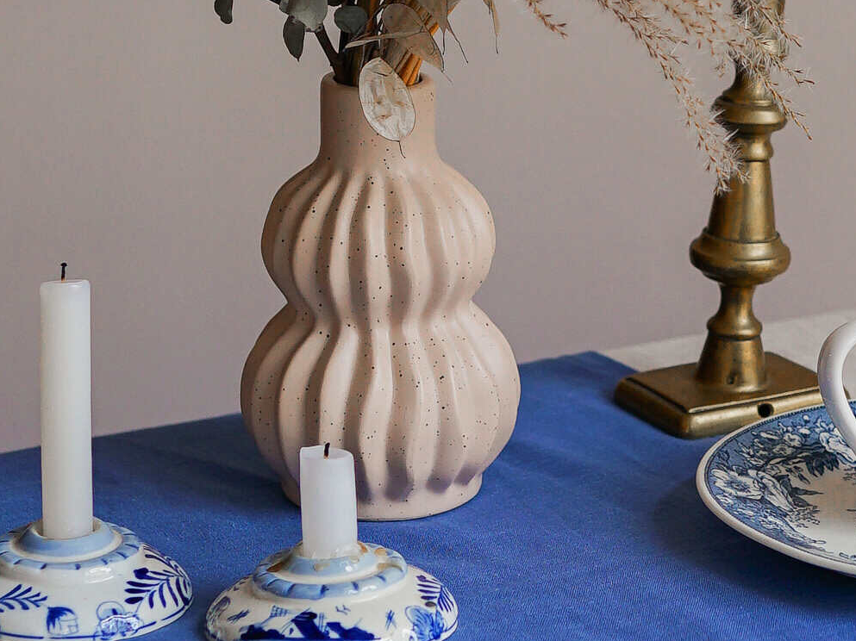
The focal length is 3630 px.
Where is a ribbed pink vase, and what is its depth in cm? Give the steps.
Pixel: (378, 320)
Edge pixels: (346, 85), (400, 518)
Size in the image = sqrt((400 - 346)**2 + (518 - 85)**2) = 436 px
Actual size ~ 18.8 cm
Depth = focal length * actual size / size in the image = 3630 * 18.8 / 436 = 156.5 cm
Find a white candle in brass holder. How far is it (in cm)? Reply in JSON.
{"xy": [752, 131], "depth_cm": 166.8}
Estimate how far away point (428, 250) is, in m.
1.549
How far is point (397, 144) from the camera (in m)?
1.549
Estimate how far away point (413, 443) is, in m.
1.573
